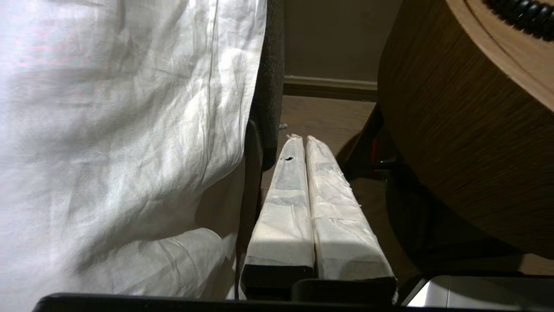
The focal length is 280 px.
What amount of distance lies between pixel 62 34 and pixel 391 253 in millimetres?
730

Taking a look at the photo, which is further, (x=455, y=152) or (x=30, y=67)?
(x=455, y=152)

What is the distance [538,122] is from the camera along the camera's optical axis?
171mm

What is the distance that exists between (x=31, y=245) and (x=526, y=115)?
0.266m

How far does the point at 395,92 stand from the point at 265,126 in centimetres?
29.8

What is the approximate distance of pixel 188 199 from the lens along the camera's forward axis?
18.6 cm

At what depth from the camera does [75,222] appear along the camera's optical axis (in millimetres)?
119

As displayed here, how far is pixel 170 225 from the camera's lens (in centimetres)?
18.1

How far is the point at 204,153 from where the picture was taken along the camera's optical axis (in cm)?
18.1

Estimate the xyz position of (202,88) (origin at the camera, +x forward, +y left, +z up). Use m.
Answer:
(0.189, 0.051, 0.048)

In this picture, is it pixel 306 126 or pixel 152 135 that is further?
pixel 306 126

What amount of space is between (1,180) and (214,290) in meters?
0.182

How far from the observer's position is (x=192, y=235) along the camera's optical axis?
0.678ft

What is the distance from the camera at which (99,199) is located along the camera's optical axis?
12.8cm

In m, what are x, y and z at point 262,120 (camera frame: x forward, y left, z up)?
(0.535, 0.030, 0.075)

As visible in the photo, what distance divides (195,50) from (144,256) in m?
0.130

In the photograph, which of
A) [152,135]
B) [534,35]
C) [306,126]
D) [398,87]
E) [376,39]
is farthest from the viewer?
[306,126]

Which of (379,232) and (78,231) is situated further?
(379,232)

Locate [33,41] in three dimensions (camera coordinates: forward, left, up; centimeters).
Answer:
(11.5, 10.0, 4.8)

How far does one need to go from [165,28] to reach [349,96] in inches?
26.80

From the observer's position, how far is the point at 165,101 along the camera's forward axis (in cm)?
16.8

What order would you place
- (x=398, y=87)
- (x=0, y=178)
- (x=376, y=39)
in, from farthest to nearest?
1. (x=376, y=39)
2. (x=398, y=87)
3. (x=0, y=178)

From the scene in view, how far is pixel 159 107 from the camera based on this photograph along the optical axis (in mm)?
164
